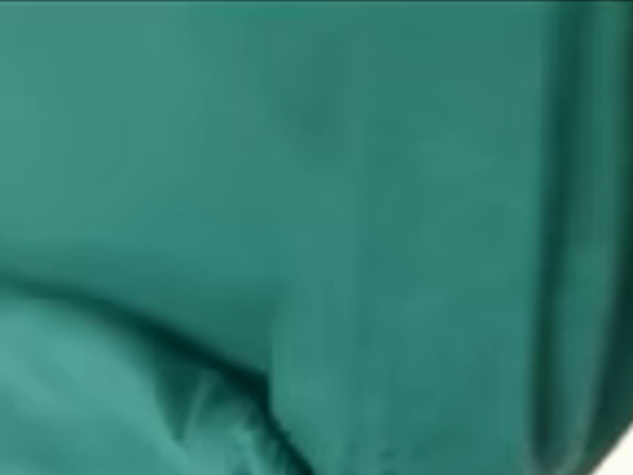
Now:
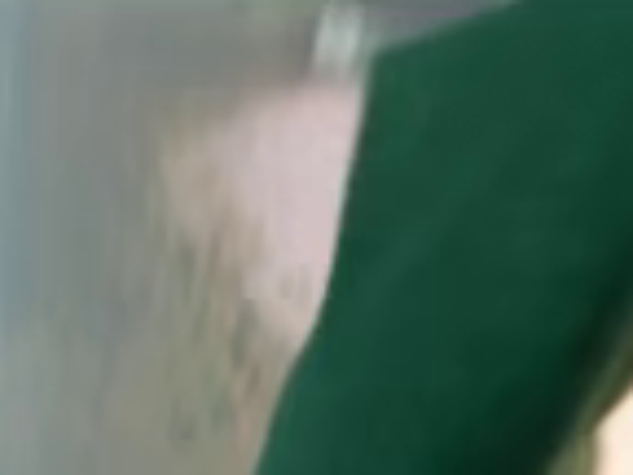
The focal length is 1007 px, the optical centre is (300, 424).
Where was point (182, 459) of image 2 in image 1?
out of view
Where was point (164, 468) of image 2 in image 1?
out of view
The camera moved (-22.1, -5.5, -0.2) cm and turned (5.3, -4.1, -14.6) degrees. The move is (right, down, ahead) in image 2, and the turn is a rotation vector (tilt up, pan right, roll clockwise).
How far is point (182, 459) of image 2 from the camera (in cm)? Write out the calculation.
Match in image 1: out of view, so can't triangulate
Depth ≈ 70.9 cm
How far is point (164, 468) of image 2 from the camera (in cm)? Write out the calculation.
Match in image 1: out of view, so can't triangulate
Depth ≈ 73.1 cm
